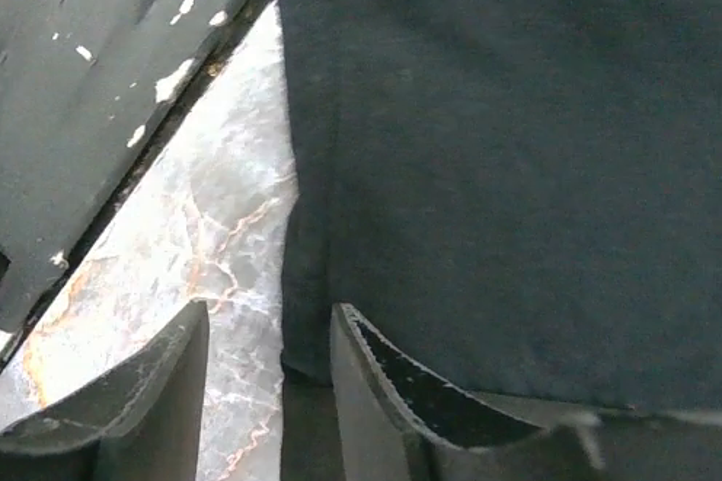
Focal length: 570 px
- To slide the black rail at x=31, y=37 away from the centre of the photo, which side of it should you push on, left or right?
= right
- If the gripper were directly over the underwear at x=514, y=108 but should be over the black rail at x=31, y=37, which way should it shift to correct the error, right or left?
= left
